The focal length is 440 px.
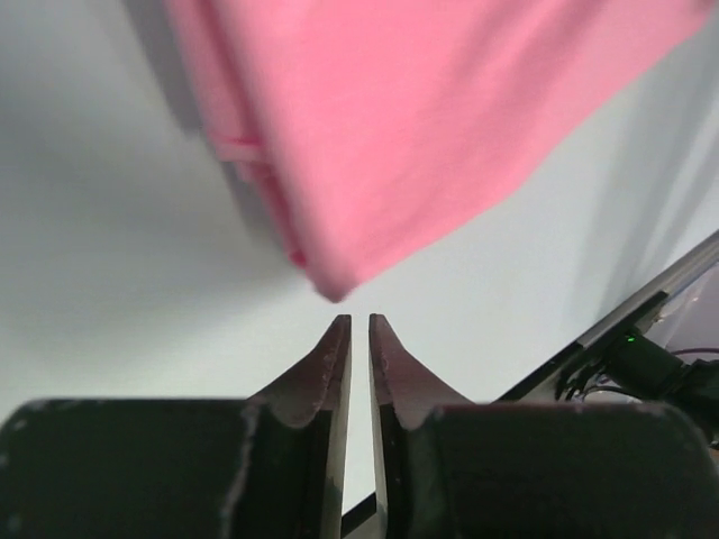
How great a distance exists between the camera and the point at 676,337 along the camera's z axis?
0.752 metres

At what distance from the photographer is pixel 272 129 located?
8.9 centimetres

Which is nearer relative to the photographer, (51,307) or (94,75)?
(94,75)

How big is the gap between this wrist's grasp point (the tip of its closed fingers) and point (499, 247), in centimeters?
12.0

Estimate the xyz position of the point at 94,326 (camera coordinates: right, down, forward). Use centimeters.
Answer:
(-7.8, 1.8, 12.7)

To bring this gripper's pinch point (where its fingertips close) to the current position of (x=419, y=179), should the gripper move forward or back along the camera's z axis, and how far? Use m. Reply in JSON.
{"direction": "back", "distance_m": 0.031}

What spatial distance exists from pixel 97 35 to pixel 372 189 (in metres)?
0.068

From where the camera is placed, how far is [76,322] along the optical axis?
0.406ft

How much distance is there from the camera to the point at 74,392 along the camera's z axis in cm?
13.2

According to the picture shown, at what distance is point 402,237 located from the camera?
0.125 meters

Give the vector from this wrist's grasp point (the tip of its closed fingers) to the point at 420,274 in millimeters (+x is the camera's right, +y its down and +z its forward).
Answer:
(29, -14, 59)

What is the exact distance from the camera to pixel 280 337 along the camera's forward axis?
17.6 cm

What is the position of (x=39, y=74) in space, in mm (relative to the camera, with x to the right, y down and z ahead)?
(-67, -39, 91)

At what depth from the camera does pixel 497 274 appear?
0.840 feet

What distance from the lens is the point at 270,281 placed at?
158mm

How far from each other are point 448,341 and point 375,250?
0.160 metres

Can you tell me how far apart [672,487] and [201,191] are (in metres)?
0.122

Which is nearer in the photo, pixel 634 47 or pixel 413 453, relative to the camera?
pixel 413 453

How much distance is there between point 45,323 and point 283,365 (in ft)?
0.291

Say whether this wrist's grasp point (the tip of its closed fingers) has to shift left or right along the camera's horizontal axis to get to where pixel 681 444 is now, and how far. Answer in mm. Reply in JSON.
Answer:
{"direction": "right", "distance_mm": 26}

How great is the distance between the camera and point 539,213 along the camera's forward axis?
24.6cm

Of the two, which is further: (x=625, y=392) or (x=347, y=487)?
(x=625, y=392)

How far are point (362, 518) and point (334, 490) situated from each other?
0.954ft

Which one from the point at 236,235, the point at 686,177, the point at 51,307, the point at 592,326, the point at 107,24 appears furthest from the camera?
the point at 592,326

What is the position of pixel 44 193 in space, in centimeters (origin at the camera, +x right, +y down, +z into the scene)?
(-7.5, -1.7, 10.3)

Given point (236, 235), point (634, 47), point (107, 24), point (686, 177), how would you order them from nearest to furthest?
point (107, 24) < point (236, 235) < point (634, 47) < point (686, 177)

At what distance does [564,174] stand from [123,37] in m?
0.215
